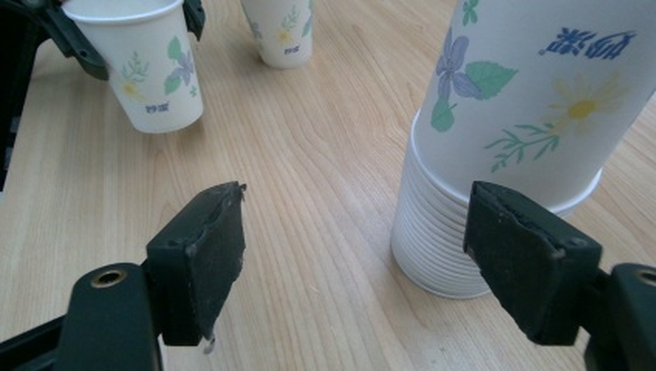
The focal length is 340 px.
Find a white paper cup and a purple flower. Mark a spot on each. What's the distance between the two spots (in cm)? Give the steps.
White paper cup: pixel (279, 19), depth ≈ 28.9 cm
Purple flower: pixel (449, 64), depth ≈ 10.4 cm
Gap in the image plane ≈ 13.2 cm
Depth gap = 28.9 − 10.4 = 18.5 cm
Straight-line distance = √(gap in the image plane² + depth gap²) = √(13.2² + 18.5²) = 22.7 cm
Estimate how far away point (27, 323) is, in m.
0.204
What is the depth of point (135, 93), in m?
0.221
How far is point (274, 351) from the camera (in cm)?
18.4
